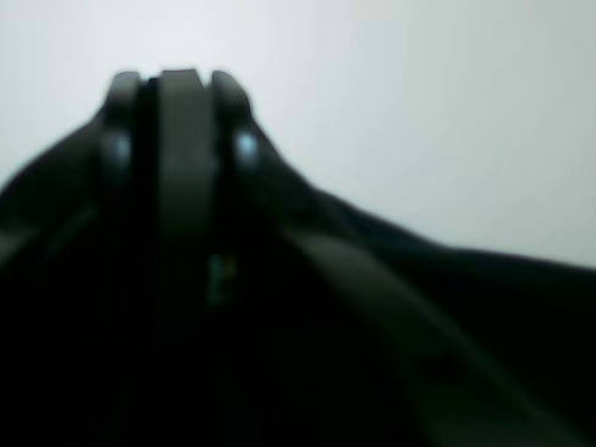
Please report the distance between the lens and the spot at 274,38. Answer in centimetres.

about 20.4 centimetres

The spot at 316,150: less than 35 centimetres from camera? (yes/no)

yes

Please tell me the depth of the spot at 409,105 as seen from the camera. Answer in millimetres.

about 212 millimetres

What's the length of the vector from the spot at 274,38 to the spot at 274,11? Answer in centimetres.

about 0.9 centimetres

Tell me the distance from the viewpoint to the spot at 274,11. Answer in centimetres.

about 20.6 centimetres

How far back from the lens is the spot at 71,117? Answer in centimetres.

about 18.2 centimetres

